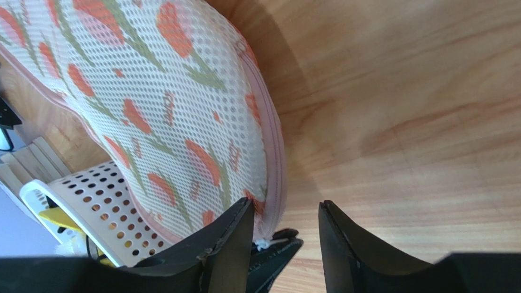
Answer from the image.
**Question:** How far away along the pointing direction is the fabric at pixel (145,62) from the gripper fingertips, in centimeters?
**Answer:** 6.1 centimeters

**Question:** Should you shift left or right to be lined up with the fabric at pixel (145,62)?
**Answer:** left

